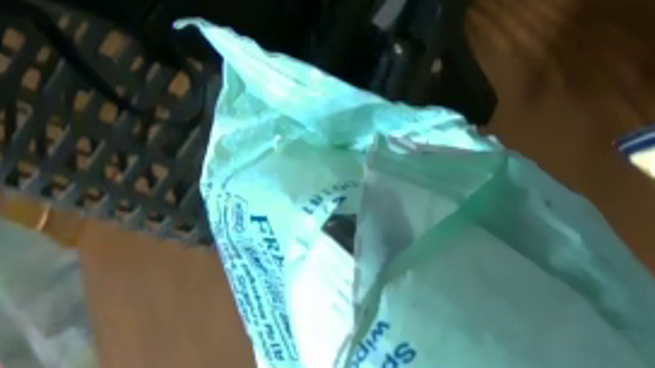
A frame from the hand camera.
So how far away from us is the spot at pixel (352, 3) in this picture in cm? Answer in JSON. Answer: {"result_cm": 30.8}
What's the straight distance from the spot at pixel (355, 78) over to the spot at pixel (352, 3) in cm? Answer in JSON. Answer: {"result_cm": 2.8}
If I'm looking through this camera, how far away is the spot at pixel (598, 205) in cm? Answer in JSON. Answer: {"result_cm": 38.7}
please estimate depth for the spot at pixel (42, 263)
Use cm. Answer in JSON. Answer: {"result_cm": 99.9}
